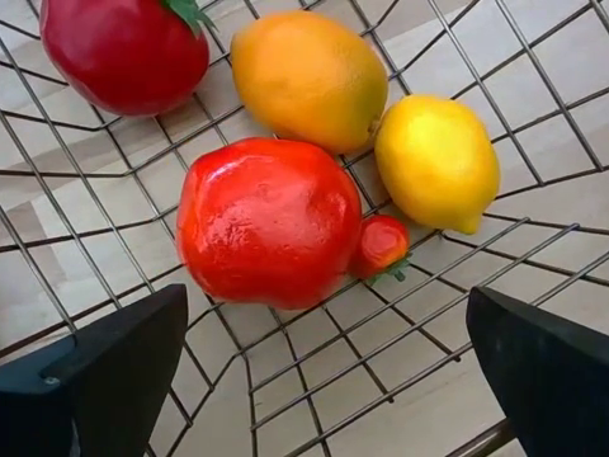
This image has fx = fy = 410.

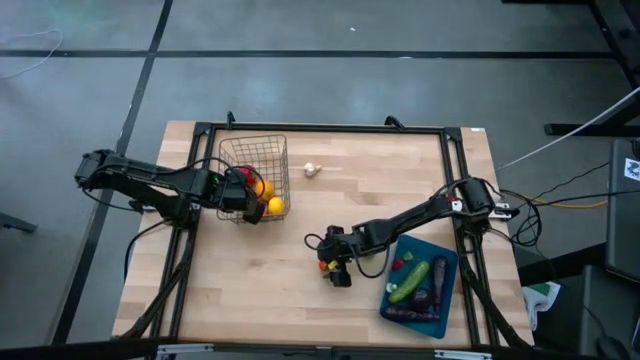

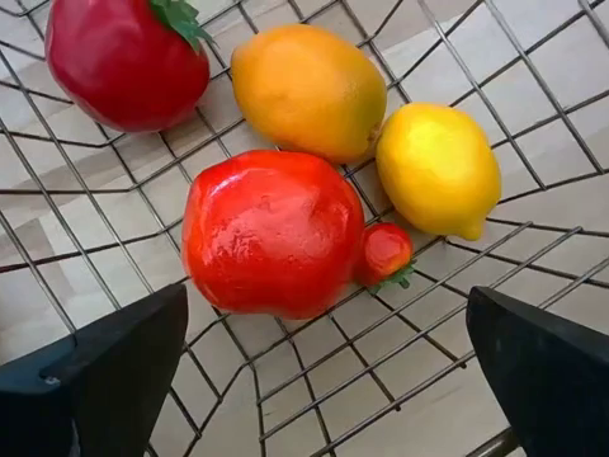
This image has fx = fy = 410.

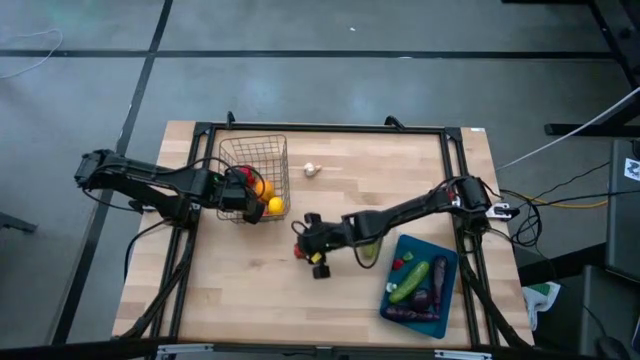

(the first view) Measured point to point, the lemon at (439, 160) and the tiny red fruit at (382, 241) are 4.6cm apart.
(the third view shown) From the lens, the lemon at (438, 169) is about 18.3cm away.
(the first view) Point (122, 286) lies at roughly 21.6cm from the camera.
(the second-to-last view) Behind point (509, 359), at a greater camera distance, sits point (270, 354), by 14.0cm.
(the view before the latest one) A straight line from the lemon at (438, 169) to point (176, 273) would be 14.3cm long.
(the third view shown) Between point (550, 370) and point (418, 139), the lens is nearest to point (550, 370).
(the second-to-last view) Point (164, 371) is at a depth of 9.3cm.
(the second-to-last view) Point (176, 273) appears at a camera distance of 22.2cm.
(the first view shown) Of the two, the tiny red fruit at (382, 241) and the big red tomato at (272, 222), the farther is the tiny red fruit.
